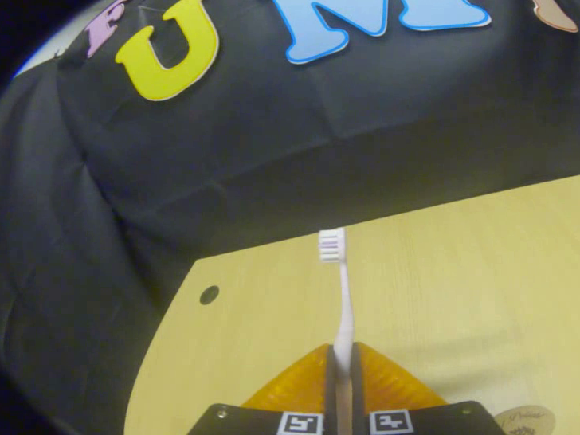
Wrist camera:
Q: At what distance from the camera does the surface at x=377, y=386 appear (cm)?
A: Estimated at 8.1cm.
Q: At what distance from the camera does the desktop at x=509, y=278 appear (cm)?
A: Estimated at 24.7cm.
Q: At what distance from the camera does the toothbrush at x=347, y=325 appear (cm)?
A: Estimated at 13.9cm.
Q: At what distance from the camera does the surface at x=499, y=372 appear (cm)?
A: Estimated at 15.3cm.
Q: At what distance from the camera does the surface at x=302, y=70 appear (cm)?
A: Estimated at 37.5cm.
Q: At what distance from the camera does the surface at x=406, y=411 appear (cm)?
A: Estimated at 5.5cm.
